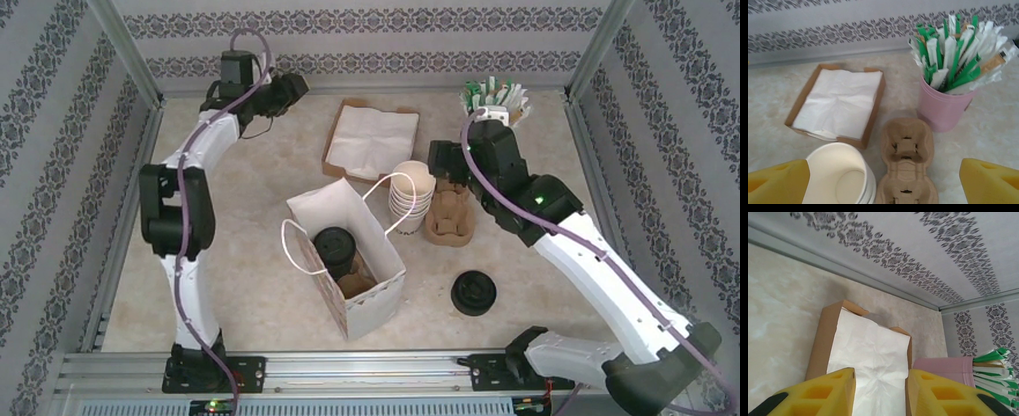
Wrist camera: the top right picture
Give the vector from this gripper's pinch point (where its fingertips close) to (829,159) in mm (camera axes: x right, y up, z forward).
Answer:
(-78, -44, 144)

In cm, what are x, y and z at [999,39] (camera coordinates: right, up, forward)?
(17.7, 9.8, 25.1)

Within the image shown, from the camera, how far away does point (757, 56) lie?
62.5 centimetres

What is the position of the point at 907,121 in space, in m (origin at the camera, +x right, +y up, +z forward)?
(0.050, -0.038, 0.354)

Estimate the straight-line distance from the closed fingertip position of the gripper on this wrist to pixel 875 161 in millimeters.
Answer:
313

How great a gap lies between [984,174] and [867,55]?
561mm

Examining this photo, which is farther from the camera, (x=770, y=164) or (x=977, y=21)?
(x=770, y=164)

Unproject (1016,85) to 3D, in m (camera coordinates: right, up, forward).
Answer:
(0.362, 0.048, 0.447)

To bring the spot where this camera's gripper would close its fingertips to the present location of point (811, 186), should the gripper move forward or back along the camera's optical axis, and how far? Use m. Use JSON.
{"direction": "forward", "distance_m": 0.124}

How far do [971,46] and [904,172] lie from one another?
0.775 feet

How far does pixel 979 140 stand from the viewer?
38.4 centimetres

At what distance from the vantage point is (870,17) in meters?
0.506

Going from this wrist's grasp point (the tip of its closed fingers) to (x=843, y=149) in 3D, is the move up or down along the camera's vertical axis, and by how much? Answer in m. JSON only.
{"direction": "down", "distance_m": 0.027}

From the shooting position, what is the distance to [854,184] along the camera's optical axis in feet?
0.940

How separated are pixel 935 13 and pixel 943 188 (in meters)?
0.470

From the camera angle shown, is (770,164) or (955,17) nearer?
(955,17)

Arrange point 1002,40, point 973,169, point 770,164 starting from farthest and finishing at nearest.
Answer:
1. point 770,164
2. point 1002,40
3. point 973,169

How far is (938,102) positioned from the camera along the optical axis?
0.306 metres

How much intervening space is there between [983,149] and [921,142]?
0.503 feet

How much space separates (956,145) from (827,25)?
19.99 inches

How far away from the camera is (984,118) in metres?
0.411

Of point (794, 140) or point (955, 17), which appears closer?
point (955, 17)

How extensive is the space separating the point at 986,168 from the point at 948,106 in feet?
0.796

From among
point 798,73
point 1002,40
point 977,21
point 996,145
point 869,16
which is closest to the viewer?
point 1002,40

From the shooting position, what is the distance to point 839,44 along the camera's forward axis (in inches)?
22.92

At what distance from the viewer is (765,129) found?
47.5cm

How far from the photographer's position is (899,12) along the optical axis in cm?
49.0
